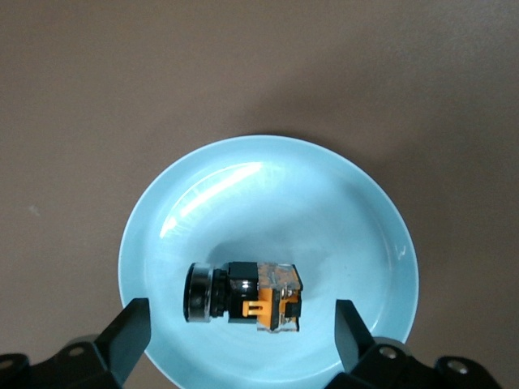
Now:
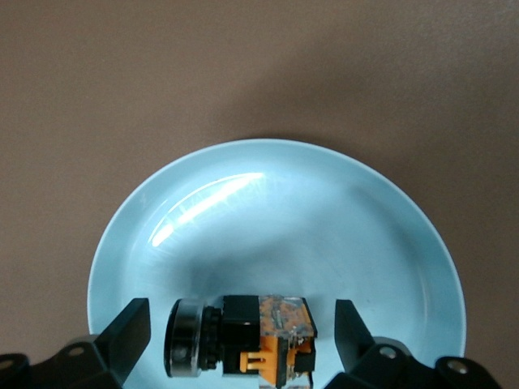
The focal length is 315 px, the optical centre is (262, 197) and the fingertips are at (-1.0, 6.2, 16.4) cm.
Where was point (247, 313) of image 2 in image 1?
[247, 274]
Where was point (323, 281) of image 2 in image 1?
[311, 253]
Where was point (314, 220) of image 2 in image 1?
[303, 202]
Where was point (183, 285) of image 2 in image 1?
[196, 254]
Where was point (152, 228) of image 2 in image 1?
[170, 208]
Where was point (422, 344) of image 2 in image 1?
[385, 310]
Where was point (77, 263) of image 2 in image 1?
[107, 238]
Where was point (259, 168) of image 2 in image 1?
[260, 159]
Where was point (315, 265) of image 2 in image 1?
[304, 239]
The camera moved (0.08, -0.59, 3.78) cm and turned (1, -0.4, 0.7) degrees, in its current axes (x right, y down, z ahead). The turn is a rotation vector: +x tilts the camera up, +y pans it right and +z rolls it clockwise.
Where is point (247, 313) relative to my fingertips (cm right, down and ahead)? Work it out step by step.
In image 1: (247, 274)
Lens distortion: small
With the camera's turn undone = (247, 274) rotated by (-1, 0.4, -0.7) degrees = (250, 280)
Shift in y = 280 - 313 = -33 px
Pixels from centre = 280 - 197 = 83 px
Depth = (focal length × move down - pixels from centre × move ahead) / shift = (315 × (-0.59) - 83 × 3.78) / (-33) = (-185.85 - 313.74) / (-33) = -499.59 / (-33) = 15.1 cm
Right of the camera = (x - centre x) × depth / focal length = (247 - 262) × 15.1 / 315 = -0.7 cm
Down from the camera = (y - centre y) × depth / focal length = (313 - 197) × 15.1 / 315 = 5.6 cm
Offset = (right, down, depth) - fingertips = (-0.7, 5.6, 15.1) - (-1.0, 6.2, 16.4) = (0.3, -0.6, -1.3) cm
Between the fingers? yes
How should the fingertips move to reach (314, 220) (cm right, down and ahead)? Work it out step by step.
In image 1: (303, 202)
Lens distortion: small, but the shift is too small to rely on once the turn is undone
Depth ≈ 15.5 cm
Right of the camera = (x - centre x) × depth / focal length = (314 - 262) × 15.5 / 315 = 2.6 cm
Down from the camera = (y - centre y) × depth / focal length = (220 - 197) × 15.5 / 315 = 1.1 cm
Offset = (right, down, depth) - fingertips = (2.6, 1.1, 15.5) - (-1.0, 6.2, 16.4) = (3.6, -5.1, -0.9) cm
Between the fingers? no
